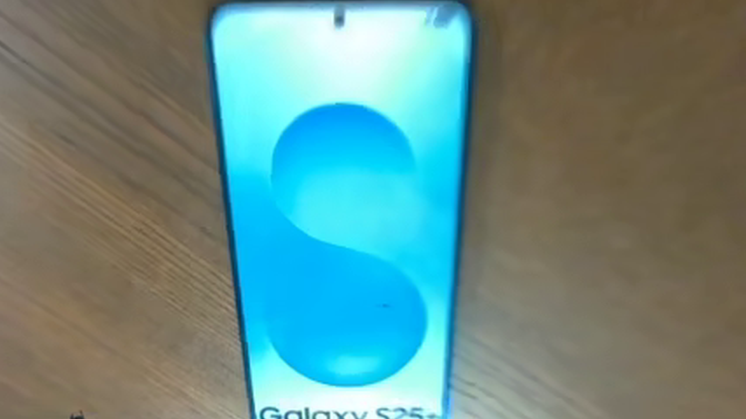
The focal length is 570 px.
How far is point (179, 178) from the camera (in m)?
0.188
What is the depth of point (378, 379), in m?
0.209
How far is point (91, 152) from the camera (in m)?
0.183
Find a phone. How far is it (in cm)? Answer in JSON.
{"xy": [341, 74], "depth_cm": 16.2}
